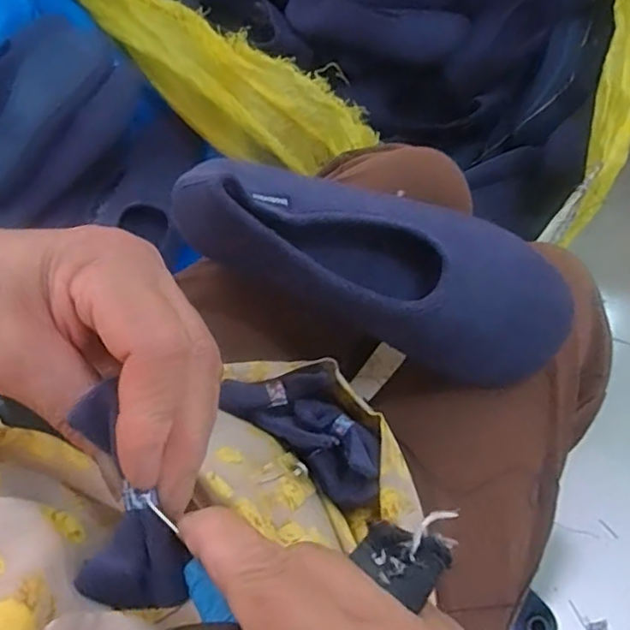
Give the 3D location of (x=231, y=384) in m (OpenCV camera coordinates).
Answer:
(-0.052, 0.043, 0.364)

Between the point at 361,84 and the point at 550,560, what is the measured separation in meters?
0.719

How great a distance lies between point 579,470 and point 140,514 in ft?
2.590

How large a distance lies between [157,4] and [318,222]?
568 millimetres

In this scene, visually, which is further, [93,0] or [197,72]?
[93,0]

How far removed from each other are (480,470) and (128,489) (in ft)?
0.785

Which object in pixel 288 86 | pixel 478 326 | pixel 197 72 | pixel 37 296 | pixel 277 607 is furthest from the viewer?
pixel 197 72

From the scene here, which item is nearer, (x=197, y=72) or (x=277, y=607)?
(x=277, y=607)

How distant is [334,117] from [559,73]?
400mm

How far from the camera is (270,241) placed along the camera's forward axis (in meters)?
0.336

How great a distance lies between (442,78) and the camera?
864 millimetres

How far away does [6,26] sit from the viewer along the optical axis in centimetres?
79.7

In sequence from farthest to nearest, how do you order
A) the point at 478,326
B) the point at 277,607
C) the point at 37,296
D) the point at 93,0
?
the point at 93,0, the point at 478,326, the point at 37,296, the point at 277,607

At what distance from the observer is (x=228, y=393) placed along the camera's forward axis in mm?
364

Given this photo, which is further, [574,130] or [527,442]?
[574,130]

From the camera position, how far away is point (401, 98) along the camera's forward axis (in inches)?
33.98

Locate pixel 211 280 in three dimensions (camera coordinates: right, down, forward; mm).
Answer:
(-71, -24, 404)

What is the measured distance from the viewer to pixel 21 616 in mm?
153

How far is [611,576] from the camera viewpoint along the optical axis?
77.8cm

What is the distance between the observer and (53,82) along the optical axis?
71.6 centimetres

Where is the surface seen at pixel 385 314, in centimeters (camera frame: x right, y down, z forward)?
(4.2, 0.0, 35.1)

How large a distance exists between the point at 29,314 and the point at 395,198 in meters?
0.255

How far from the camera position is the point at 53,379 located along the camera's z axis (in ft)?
0.640
